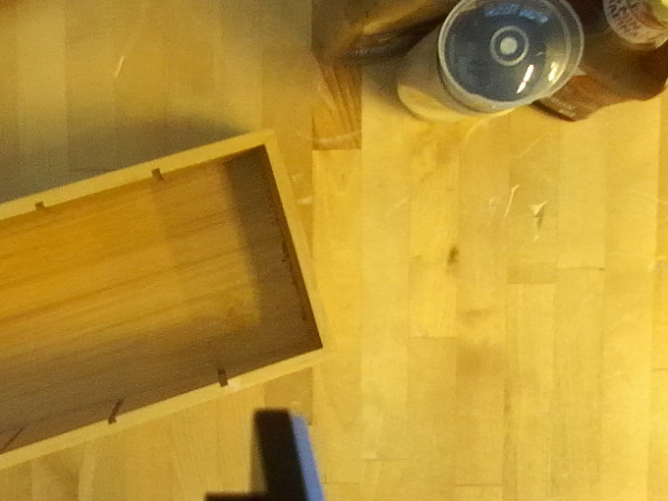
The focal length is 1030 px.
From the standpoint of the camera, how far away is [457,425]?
2.044 ft

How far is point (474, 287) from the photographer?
62.4 centimetres

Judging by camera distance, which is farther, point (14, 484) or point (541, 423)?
point (541, 423)

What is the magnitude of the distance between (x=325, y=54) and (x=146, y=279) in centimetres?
16.3

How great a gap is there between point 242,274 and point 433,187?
0.398 feet

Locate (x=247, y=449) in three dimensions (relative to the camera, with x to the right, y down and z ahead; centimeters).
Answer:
(-5.2, 11.8, 60.7)

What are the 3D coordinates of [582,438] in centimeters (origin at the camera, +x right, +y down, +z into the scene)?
(14.4, 11.2, 63.3)

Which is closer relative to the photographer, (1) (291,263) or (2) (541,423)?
(1) (291,263)

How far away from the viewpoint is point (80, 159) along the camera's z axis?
0.59 metres

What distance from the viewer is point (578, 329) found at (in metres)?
0.63

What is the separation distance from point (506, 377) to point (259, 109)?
0.21 meters

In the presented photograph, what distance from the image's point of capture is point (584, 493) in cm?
63.3

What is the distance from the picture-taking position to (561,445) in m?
0.63

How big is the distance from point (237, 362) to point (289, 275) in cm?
5.8

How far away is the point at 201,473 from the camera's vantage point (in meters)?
0.60

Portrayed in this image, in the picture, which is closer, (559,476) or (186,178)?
(186,178)

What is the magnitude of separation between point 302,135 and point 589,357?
0.698 ft

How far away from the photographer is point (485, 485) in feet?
2.05

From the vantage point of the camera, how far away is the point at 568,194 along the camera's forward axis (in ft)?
2.07

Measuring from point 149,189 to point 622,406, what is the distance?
305mm

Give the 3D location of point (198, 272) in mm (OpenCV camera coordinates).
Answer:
(-78, 13, 595)
